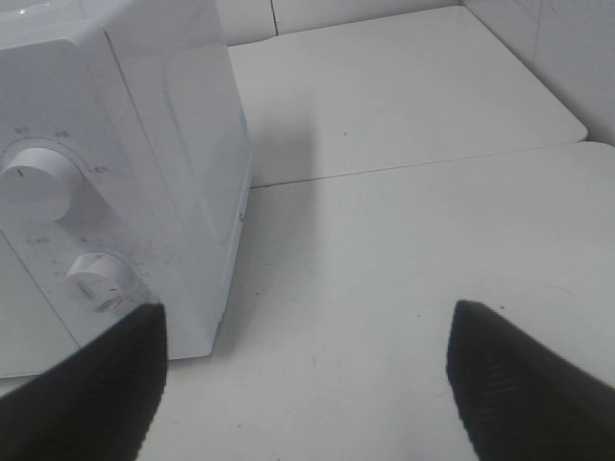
Prompt: So how far away from us is the spot at pixel (414, 175) in this picture (millimeters)?
Response: 539

Prompt: So how far away from us is the spot at pixel (357, 93) in this picture (millimeters)?
Response: 741

Prompt: So how far away from us is the spot at pixel (210, 28) in this picture (millimeters)?
Response: 468

Prompt: So how far away from us is the spot at pixel (466, 184) in this picture (millimeters)?
Response: 510

Prompt: So how far away from us is the spot at pixel (55, 268) in this picture (millimeters)?
Response: 305

